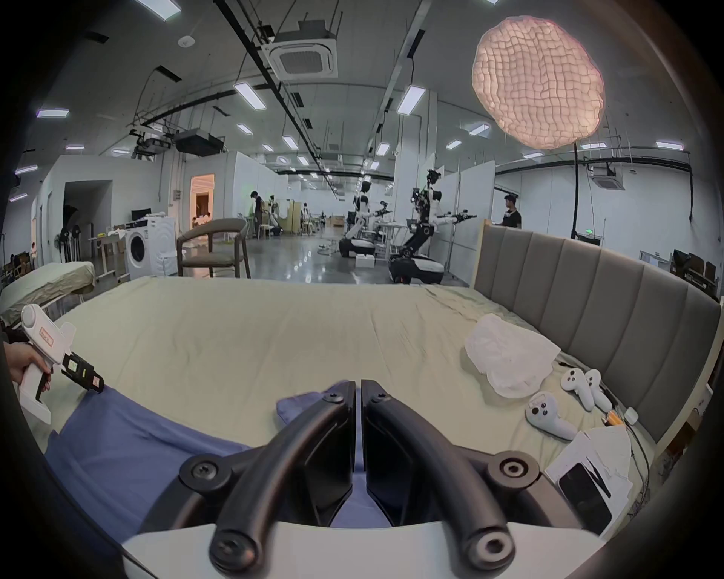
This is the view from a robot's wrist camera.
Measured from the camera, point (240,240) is 4.9 feet away.
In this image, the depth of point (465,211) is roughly 7.7 feet.
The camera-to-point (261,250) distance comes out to 15.2 feet.
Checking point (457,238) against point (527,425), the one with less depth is point (527,425).
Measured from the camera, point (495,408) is 1.1 feet away.
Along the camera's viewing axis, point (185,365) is 1.1 feet out.
